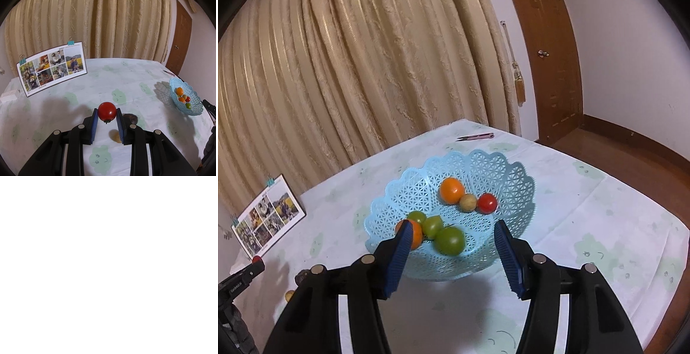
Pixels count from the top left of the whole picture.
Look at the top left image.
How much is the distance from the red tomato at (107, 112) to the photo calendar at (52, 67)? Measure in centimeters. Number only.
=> 27.7
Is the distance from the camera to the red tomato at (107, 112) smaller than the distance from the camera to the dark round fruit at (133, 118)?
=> yes
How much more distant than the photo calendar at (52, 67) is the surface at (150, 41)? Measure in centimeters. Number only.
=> 57.4
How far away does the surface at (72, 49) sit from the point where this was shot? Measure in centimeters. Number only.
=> 27.8
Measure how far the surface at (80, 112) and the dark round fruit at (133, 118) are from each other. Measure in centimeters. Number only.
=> 13.4
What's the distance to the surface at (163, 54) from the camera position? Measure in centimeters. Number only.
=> 92.1
